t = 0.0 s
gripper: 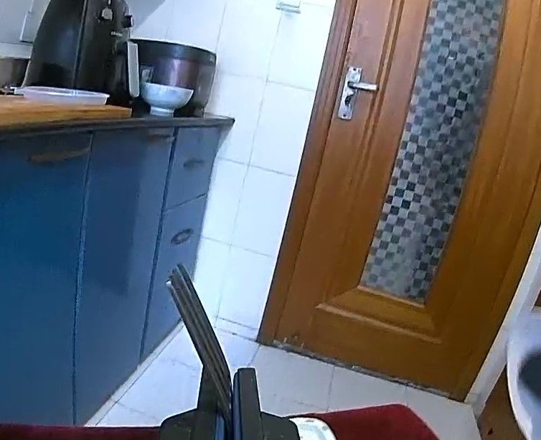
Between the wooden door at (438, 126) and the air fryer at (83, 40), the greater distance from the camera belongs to the wooden door.
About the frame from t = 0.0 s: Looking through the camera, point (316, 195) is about 1.51 m away.
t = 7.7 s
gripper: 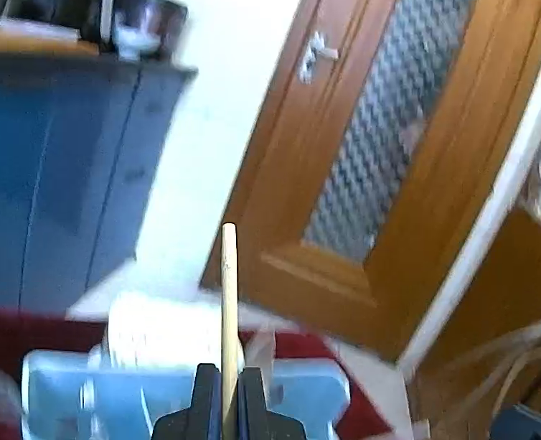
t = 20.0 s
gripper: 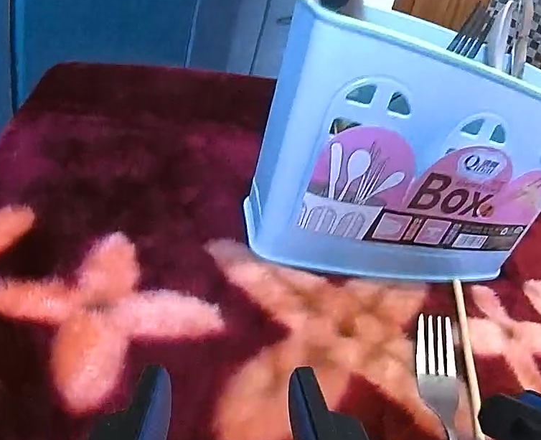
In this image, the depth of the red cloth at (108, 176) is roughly 0.27 m.
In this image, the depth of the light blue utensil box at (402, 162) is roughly 0.21 m.
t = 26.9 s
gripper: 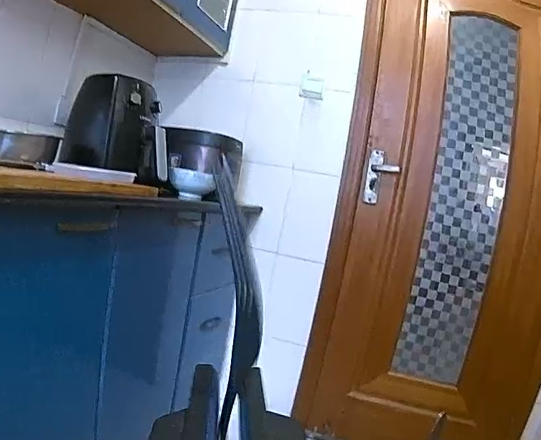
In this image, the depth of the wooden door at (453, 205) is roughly 1.39 m.
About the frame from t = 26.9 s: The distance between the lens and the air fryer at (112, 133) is 1.04 m.
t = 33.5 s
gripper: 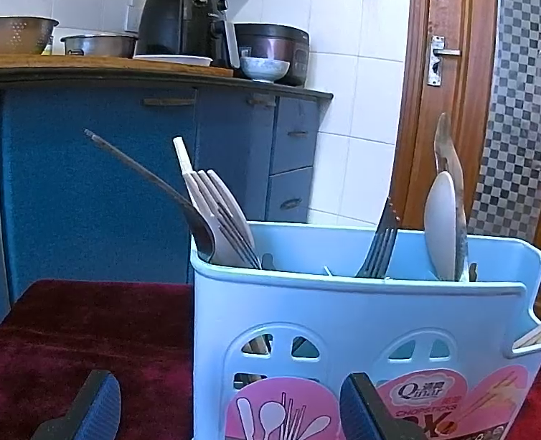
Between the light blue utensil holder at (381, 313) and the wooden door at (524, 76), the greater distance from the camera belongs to the wooden door.
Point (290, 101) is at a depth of 1.33 m.
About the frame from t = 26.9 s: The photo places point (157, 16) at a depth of 1.21 m.
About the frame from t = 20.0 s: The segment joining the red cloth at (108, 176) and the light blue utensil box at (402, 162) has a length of 0.18 m.
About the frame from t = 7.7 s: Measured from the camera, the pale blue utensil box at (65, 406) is 0.21 m away.
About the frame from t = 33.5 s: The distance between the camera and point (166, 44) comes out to 1.12 m.
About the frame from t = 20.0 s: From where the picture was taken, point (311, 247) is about 0.25 m away.
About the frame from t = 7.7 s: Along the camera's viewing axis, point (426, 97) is 1.45 m out.
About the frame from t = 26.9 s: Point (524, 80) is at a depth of 1.31 m.
